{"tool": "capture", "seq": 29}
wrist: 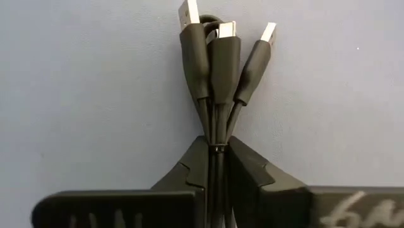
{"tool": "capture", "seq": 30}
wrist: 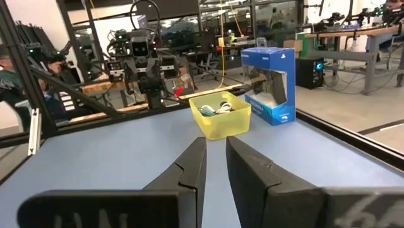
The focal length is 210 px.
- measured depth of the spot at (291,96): 495 millimetres
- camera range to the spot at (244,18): 4271 millimetres
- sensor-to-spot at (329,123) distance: 462 millimetres
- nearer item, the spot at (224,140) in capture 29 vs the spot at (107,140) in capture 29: the spot at (224,140) in capture 29
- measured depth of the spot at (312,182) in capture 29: 121 millimetres
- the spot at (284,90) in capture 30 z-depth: 490 millimetres
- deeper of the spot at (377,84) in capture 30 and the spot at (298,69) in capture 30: the spot at (298,69) in capture 30
